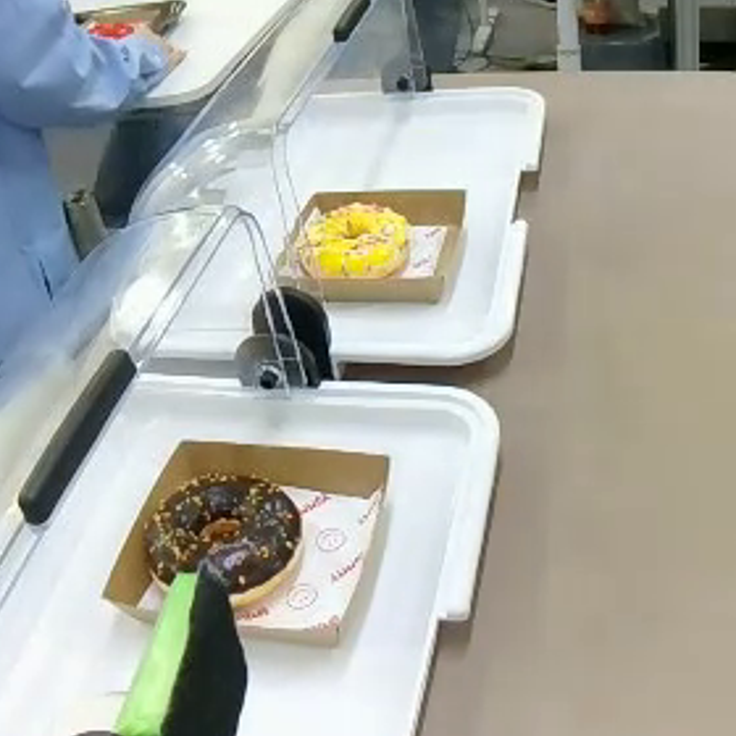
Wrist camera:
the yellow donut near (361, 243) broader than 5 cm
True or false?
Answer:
true
